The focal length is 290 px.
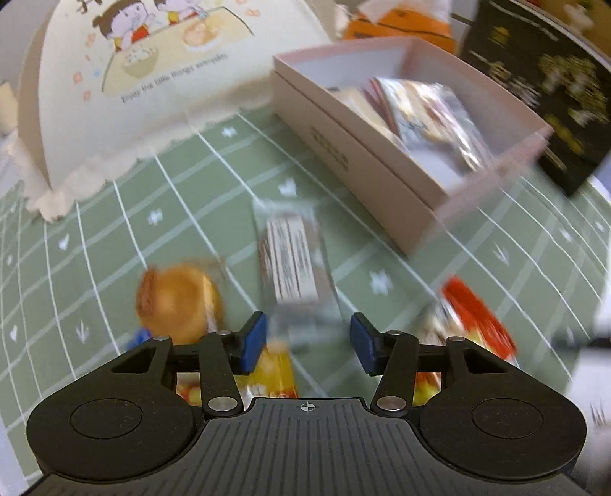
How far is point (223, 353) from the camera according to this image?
85 millimetres

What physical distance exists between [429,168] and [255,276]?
0.17 m

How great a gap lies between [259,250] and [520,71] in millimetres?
351

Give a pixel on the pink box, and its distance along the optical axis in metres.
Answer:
(367, 160), 0.171 metres

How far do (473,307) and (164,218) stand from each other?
229mm

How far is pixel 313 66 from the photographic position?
239mm

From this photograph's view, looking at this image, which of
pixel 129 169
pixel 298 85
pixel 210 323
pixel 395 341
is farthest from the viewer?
pixel 129 169

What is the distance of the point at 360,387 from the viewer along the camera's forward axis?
0.15 m

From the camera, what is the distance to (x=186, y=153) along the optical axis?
0.781 ft

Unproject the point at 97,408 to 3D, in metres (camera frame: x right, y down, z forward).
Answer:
(-0.052, 0.039, 0.049)

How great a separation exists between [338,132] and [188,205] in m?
0.12

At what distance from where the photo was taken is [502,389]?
57 mm

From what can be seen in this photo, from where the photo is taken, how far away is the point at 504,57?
0.716 feet

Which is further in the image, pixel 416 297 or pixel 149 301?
pixel 416 297

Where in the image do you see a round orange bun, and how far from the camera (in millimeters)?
(178, 301), 150 millimeters

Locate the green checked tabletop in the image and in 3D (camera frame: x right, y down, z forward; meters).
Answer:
[115, 244], at (-0.155, -0.006, 0.194)

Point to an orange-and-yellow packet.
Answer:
(474, 324)

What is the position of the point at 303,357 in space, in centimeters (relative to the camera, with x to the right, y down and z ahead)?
(-0.2, 6.1, 15.7)

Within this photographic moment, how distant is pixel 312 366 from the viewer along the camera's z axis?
0.15m

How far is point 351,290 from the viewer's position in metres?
0.18

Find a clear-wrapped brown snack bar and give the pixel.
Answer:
[292,263]

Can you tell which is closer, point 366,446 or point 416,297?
point 366,446
